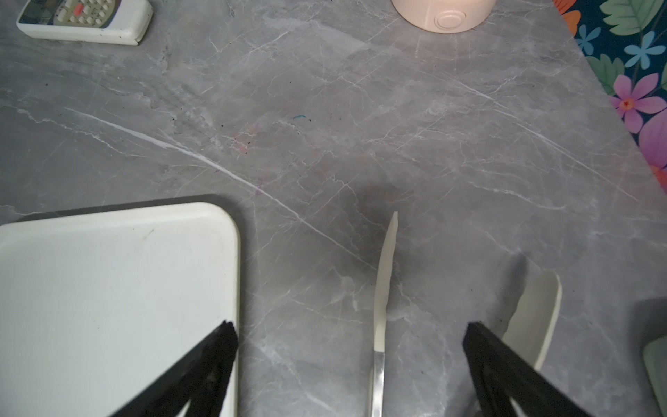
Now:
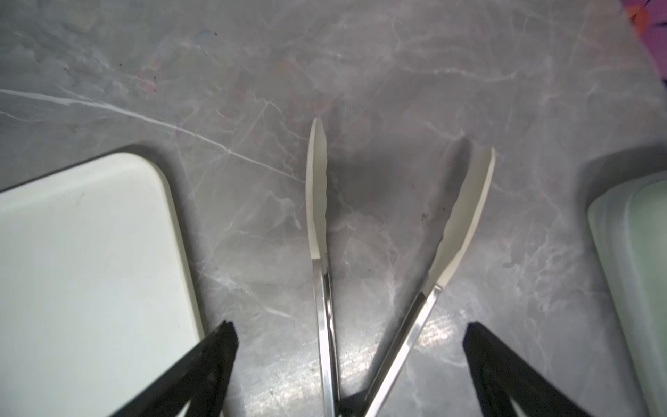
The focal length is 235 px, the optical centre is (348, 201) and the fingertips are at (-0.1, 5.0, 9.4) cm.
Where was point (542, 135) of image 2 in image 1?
[592, 266]
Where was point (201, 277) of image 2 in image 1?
[246, 342]
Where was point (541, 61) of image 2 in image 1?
[587, 201]
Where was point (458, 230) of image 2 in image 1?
[519, 348]
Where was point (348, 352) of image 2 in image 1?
out of view
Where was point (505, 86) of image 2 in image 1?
[557, 215]
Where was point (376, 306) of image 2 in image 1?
[425, 415]
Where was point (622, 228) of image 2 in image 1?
out of view
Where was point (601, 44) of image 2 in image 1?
[638, 198]
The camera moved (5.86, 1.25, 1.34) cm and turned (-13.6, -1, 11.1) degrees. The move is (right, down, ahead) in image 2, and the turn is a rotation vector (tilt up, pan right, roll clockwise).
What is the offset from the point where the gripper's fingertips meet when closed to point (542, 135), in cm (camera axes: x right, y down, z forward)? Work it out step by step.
Same point in image 1: (592, 266)
Lens distortion: small
Corrected for the turn = (592, 266) rotated by (13.6, 1, -11.1) degrees = (600, 161)
Disparity in x = 600 − 542 = 58 px
Pixels from centre = 600 − 348 = 252 px
Depth = (focal length × move right − pixels from centre × move ahead) ÷ disparity = (235 × 5.86 − 252 × 1.34) ÷ 58 = (1377.1 − 337.68) ÷ 58 = 1039.42 ÷ 58 = 17.9 cm
Right of the camera ≈ 14.8 cm
Down from the camera ≈ -4.7 cm
From the fingertips = (right, down, depth) − fingertips = (14.8, -4.7, 17.9) − (-0.1, 5.0, 9.4) = (14.9, -9.7, 8.5) cm
Between the fingers? no
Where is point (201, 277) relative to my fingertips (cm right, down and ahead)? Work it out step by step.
Same point in image 1: (246, 342)
Lens distortion: small
Corrected for the turn = (246, 342) rotated by (13.6, 1, -11.1) degrees = (282, 288)
Disparity in x = 282 − 201 = 81 px
Pixels from centre = 282 − 348 = -66 px
Depth = (focal length × move right − pixels from centre × move ahead) ÷ disparity = (235 × 5.86 − (-66) × 1.34) ÷ 81 = (1377.1 − (-88.44)) ÷ 81 = 1465.54 ÷ 81 = 18.1 cm
Right of the camera ≈ -11.5 cm
Down from the camera ≈ 5.5 cm
From the fingertips = (right, down, depth) − fingertips = (-11.5, 5.5, 18.1) − (-0.1, 5.0, 9.4) = (-11.4, 0.5, 8.7) cm
Between the fingers? no
